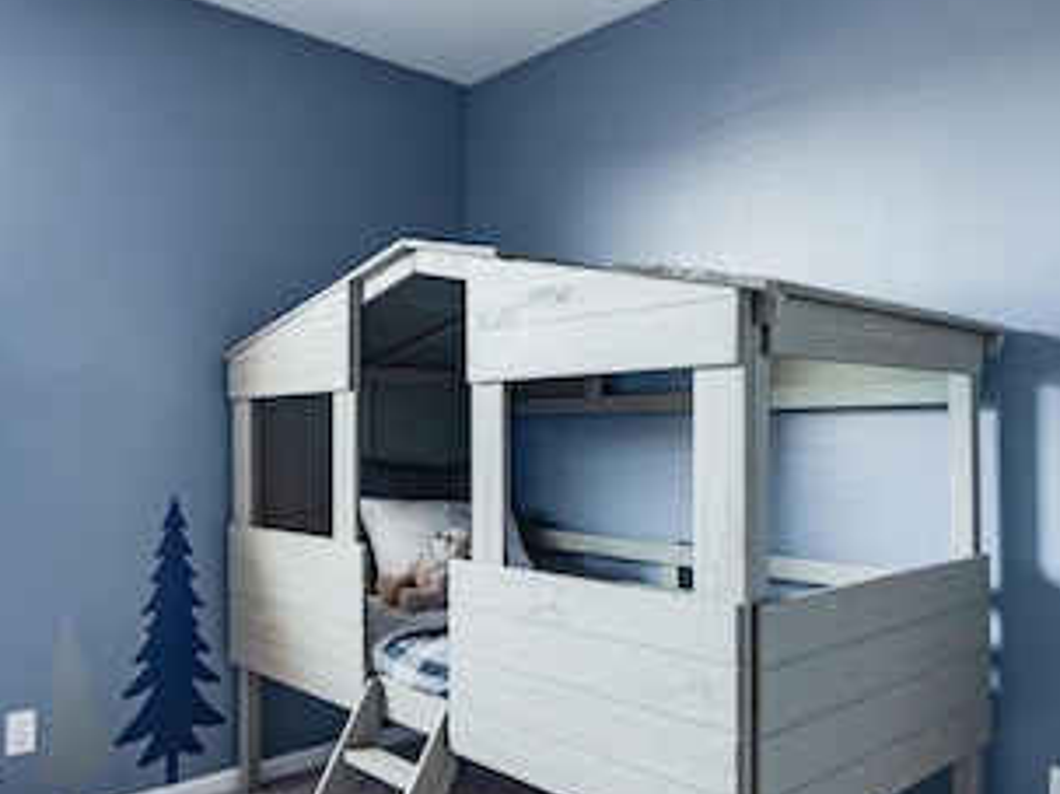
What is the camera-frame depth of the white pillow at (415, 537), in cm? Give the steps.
Opposite edges: (361, 522), (469, 522)
True size across the view ≈ 34.8 cm
Size in the image = 469 - 361 = 108 px
Focal length ≈ 960 px
Depth = focal length · true size / size in the image = 960 · 34.8 / 108 = 309.3 cm
